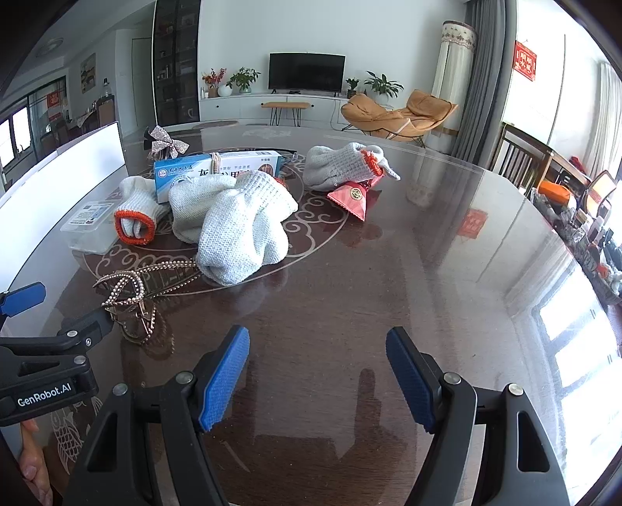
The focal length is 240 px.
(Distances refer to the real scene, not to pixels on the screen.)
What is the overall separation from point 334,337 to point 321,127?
9.092 ft

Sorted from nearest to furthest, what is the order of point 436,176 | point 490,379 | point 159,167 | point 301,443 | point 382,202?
point 301,443
point 490,379
point 159,167
point 382,202
point 436,176

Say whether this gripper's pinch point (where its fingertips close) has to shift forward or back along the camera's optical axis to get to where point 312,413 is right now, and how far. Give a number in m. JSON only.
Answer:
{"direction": "back", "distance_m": 0.021}

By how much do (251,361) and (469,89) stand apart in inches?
114.79

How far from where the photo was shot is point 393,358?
103 mm

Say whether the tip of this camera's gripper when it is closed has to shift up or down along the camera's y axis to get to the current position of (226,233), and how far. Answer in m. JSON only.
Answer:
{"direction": "up", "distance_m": 0.057}

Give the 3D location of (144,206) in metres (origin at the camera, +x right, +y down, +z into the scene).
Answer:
(-0.161, -0.057, 0.178)

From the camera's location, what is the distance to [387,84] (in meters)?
2.01

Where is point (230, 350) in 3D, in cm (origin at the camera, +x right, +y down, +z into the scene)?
(-3.5, 3.4, 9.0)

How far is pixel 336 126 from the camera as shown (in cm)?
235.9

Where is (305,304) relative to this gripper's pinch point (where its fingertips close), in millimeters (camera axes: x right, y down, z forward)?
(-8, -12, 30)

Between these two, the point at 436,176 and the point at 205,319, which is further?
the point at 436,176

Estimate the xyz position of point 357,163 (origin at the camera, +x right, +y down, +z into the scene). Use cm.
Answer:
(4.2, -10.3, 22.1)

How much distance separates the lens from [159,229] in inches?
8.07

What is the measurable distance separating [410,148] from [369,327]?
486 millimetres

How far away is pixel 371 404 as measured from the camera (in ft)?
0.37

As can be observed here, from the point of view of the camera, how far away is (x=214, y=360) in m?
0.08

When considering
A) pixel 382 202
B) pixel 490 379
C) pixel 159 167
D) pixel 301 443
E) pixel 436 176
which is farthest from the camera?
pixel 436 176

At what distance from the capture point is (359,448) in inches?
3.75

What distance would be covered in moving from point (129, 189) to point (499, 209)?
53.2 cm

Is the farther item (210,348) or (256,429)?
(210,348)

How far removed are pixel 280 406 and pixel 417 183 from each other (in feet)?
1.11

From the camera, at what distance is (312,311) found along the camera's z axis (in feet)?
0.51

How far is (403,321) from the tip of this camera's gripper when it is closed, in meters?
0.06

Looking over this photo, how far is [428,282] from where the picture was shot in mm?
181

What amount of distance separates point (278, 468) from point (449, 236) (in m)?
0.26

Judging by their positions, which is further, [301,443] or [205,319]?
[205,319]
